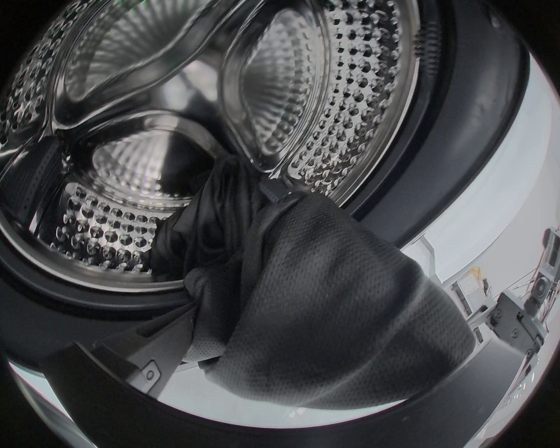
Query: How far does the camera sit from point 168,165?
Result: 23.7 centimeters
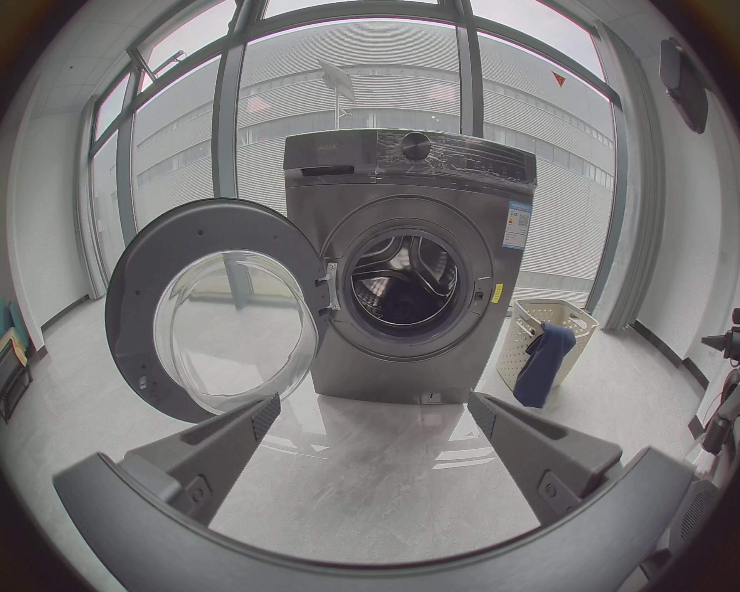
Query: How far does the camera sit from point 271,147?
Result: 98.4 centimeters
